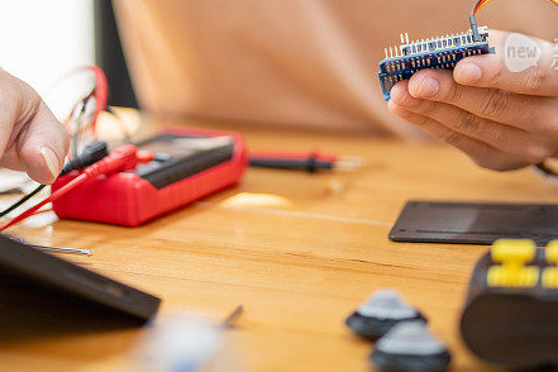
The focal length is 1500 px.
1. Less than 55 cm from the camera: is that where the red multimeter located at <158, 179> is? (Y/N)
N
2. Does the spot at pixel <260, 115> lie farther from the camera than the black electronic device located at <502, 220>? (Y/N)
Y
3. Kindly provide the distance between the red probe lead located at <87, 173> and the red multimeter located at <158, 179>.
Roughly 4.5 cm
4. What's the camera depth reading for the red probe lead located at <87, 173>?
Roughly 92.8 cm
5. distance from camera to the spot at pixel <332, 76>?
Roughly 123.5 cm
